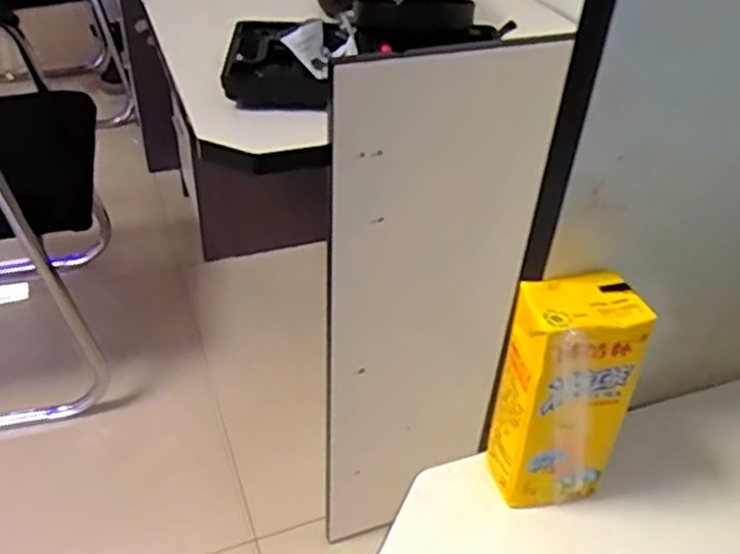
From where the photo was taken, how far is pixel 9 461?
1366 millimetres

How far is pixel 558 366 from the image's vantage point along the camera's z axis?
1.035 feet

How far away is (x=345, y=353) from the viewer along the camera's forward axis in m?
0.89

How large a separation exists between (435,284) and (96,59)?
218.1 centimetres

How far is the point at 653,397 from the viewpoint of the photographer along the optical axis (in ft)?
1.44

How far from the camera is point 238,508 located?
1170 mm

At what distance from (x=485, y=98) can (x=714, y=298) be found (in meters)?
0.43

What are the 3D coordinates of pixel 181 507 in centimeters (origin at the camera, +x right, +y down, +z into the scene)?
(-31.7, 38.9, 116.5)

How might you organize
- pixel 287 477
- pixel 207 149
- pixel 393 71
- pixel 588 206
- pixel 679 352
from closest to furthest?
pixel 588 206
pixel 679 352
pixel 393 71
pixel 207 149
pixel 287 477

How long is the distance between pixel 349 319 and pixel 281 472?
442mm

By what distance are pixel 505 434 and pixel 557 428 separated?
0.096 ft

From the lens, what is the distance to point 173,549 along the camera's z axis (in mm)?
1142

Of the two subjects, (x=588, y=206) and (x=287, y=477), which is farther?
(x=287, y=477)

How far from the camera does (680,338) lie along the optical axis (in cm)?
39.8

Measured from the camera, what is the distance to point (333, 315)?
2.743 ft

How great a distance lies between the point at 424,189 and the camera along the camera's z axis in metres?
0.78

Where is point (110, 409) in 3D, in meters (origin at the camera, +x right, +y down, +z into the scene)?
(-0.531, 0.272, 1.415)

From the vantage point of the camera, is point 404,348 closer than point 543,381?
No

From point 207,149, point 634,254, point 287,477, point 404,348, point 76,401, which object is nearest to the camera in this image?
point 634,254

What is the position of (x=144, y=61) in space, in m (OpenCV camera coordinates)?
(-0.617, -0.589, 1.888)

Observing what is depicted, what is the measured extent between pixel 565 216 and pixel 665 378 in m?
0.17

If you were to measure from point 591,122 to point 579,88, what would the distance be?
15mm

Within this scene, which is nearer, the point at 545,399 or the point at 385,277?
the point at 545,399
